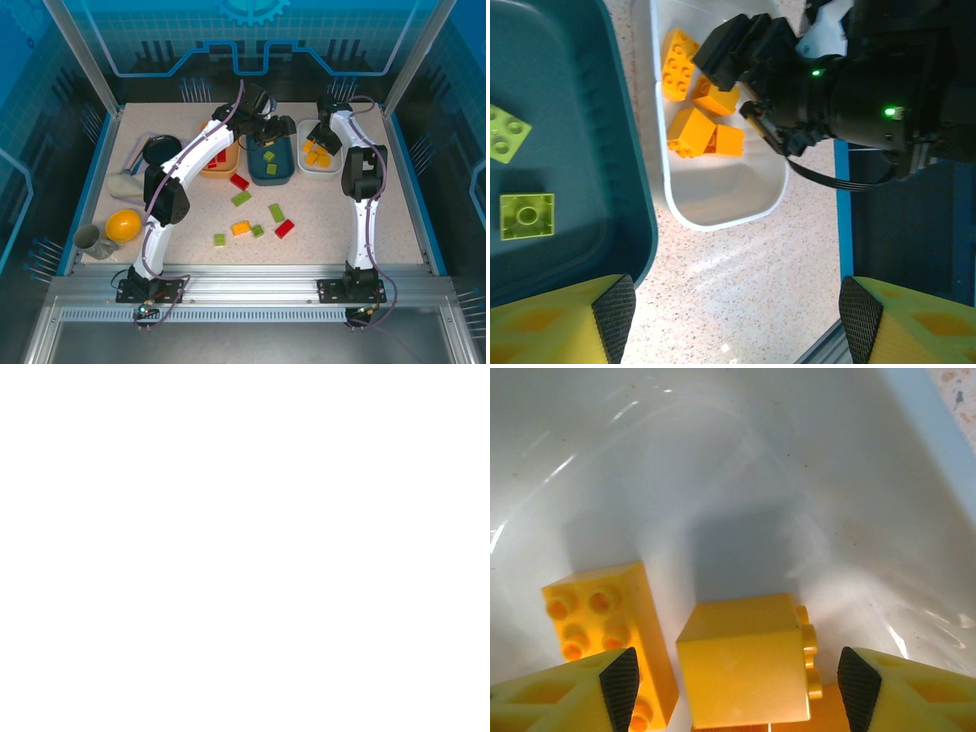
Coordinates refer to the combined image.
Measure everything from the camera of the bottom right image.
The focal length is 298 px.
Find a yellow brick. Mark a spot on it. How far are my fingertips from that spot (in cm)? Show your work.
Where the fingertips would meet: pixel (738, 663), depth: about 9.3 cm
Yellow brick: pixel (747, 641), depth: about 8.9 cm
Forward = object depth - fingertip depth = 8.9 - 9.3 = -0.4 cm
Right of the fingertips: about 0.3 cm
Down from the fingertips: about -0.8 cm
Distance = sqrt(forward^2 + right^2 + down^2) = sqrt((-0.4)^2 + 0.3^2 + (-0.8)^2) = 0.9 cm
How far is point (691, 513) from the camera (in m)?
0.112
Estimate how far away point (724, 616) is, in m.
0.105
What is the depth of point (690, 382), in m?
0.097
